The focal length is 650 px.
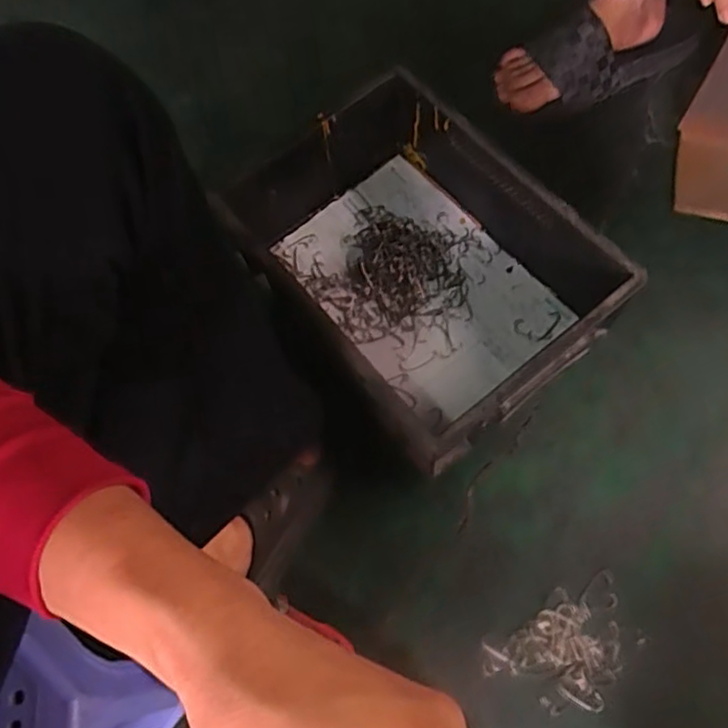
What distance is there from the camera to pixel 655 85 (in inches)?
31.70

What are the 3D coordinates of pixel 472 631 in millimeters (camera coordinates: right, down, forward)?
(95, 234, 568)

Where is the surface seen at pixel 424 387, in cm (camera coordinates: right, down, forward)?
(6.0, 2.3, 64.8)

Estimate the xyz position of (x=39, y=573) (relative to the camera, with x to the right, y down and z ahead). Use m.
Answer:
(-0.114, 0.074, 0.228)

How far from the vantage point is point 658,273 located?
0.697 metres

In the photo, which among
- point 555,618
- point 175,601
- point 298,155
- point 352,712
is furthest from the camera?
point 298,155

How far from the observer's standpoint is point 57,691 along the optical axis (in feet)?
1.433

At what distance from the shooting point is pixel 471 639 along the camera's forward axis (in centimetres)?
56.5

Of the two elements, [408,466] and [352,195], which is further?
[352,195]

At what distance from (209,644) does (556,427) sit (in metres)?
0.505

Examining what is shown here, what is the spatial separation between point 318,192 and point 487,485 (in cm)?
36.1

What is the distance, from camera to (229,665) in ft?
0.628

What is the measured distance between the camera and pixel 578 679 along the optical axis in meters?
0.551

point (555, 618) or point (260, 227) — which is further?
point (260, 227)

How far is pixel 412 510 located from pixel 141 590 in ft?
1.365

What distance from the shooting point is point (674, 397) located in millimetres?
657

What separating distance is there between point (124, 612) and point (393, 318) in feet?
1.645

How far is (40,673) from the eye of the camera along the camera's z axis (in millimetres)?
440

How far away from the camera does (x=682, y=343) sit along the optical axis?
67.8 cm

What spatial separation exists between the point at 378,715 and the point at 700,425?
567 millimetres

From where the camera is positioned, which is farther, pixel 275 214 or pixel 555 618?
pixel 275 214

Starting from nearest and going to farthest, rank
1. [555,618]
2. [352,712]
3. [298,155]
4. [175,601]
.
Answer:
1. [352,712]
2. [175,601]
3. [555,618]
4. [298,155]

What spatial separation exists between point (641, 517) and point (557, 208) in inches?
11.76
